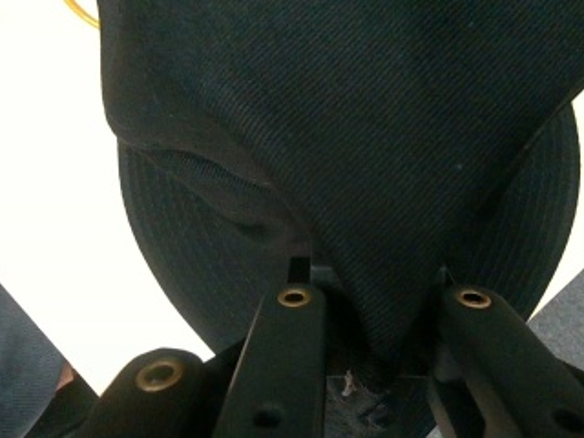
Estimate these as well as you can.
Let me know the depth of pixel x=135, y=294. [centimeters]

Approximately 30.5 centimeters.

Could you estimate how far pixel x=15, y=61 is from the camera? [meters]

Approximately 0.316 meters.

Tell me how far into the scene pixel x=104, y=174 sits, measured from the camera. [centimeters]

Approximately 31.1 centimeters.

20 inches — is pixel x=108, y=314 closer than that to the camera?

Yes.

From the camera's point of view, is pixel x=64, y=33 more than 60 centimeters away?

No.

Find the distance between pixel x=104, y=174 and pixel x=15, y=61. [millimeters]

Approximately 111 millimeters.

